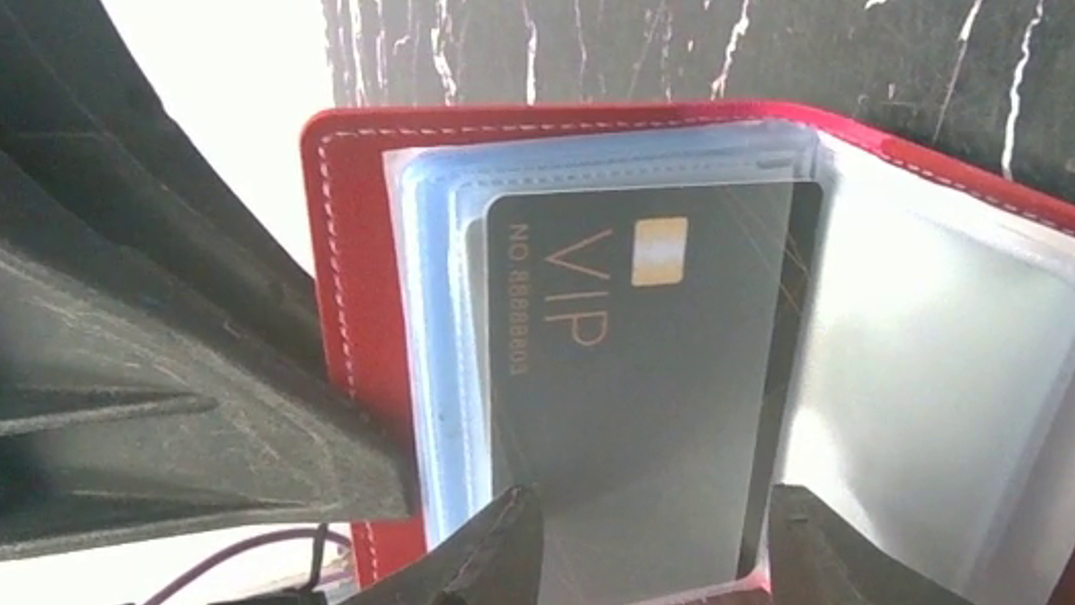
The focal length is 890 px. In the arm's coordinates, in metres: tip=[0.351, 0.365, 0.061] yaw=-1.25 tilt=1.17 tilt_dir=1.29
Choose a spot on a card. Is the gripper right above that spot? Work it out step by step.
Card: at (648, 278)
Going straight down, the gripper lands at: (788, 467)
Error right in the image ≈ 0.000 m
Error up in the image ≈ 0.037 m
Image right, in the arm's axes = (cos(yaw), sin(yaw)) = (cos(-1.25), sin(-1.25)) = (0.315, -0.949)
Image up, in the arm's axes = (-sin(yaw), cos(yaw)) = (0.949, 0.315)
Move = error right × image right + error up × image up = 0.000 × (0.315, -0.949) + 0.037 × (0.949, 0.315) = (0.035, 0.012) m
Goal = tip + move = (0.351, 0.365) + (0.035, 0.012) = (0.386, 0.377) m
Length of the move = √(0.035² + 0.012²) = 0.037 m
Lined up (within 0.02 m)? 0.037 ≥ 0.02, so no
